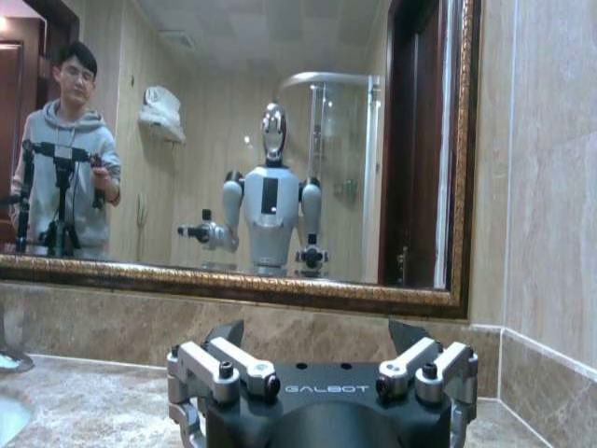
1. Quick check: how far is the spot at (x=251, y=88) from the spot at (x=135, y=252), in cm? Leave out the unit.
151.6
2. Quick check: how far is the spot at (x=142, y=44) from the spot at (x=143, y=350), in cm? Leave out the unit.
226.9
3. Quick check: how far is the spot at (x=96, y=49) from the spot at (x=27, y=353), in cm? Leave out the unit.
193.1
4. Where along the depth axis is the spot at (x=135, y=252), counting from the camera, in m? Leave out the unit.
2.439
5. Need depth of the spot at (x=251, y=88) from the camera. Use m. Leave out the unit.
2.909
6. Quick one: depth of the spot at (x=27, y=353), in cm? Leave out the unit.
71.3
